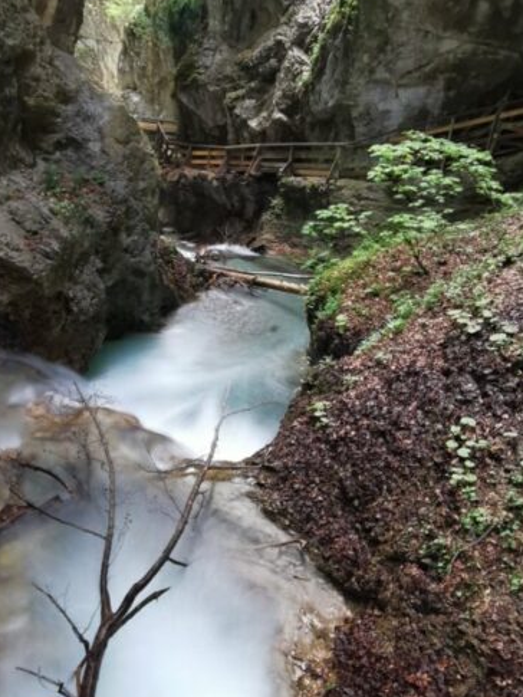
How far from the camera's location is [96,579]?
5.68 meters

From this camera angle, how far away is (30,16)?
32.0 feet

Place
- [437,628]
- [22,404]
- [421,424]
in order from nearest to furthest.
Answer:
[437,628]
[421,424]
[22,404]

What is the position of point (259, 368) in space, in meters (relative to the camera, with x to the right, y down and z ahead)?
(-0.11, 0.41, 10.99)

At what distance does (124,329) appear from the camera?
1186cm

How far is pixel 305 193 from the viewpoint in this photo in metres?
17.6

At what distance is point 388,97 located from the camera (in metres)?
15.8

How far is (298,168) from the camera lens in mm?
18398

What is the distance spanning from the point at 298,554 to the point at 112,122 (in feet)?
28.0

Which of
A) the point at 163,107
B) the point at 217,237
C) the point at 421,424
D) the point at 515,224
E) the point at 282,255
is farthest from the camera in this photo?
the point at 163,107

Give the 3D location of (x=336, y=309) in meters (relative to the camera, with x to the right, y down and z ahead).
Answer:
(0.98, -0.49, 8.67)

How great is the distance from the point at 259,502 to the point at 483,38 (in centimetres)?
1214

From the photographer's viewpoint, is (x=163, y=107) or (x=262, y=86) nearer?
(x=262, y=86)

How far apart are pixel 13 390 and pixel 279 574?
4435 millimetres

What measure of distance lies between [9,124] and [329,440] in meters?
7.06

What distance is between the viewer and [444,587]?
15.6 feet

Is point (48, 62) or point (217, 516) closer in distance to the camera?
point (217, 516)

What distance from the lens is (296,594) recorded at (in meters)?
5.49

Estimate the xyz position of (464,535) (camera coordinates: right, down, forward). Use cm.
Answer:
(159, 152, 500)

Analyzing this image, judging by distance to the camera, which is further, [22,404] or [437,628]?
[22,404]

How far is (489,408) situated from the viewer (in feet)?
19.0

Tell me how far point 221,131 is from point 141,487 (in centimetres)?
1886

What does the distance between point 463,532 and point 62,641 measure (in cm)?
346
